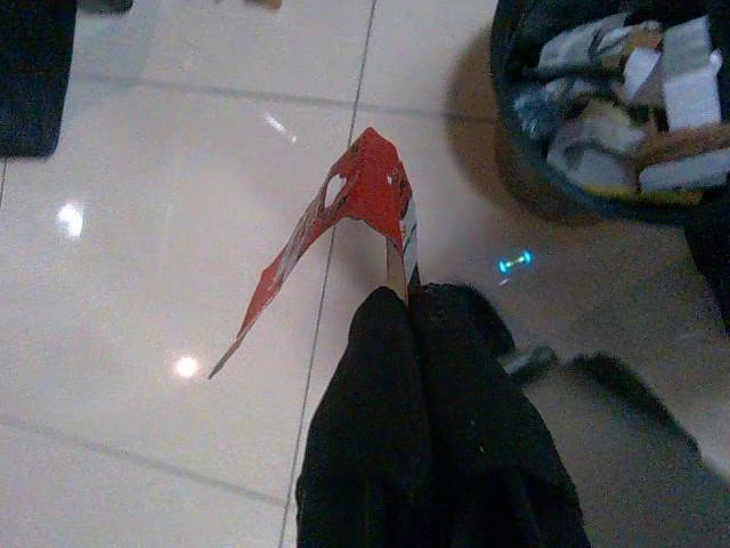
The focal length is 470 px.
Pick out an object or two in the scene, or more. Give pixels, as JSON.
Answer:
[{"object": "thin red creased wrapper", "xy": [371, 183]}]

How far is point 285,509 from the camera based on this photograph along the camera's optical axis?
2.158 feet

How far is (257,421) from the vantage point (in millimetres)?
653

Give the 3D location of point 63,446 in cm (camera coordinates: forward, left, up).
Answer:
(71.1, 47.7, -27.1)

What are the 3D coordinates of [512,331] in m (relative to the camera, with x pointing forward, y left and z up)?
(0.605, -0.186, -0.077)

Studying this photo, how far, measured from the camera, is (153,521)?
0.695 m

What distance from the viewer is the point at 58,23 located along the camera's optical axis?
0.634 metres

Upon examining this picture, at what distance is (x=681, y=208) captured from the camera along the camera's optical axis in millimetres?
374

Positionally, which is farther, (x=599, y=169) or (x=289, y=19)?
(x=289, y=19)

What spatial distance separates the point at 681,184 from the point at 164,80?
636 millimetres

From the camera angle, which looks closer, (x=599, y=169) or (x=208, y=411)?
(x=599, y=169)

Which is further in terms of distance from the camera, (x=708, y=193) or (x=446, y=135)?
(x=446, y=135)

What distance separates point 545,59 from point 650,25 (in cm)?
9.4

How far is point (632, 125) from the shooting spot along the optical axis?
398 millimetres

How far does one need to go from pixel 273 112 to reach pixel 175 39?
173 millimetres

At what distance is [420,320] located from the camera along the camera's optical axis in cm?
8.1

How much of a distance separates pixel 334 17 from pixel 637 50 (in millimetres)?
380

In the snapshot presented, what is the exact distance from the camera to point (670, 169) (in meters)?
0.374
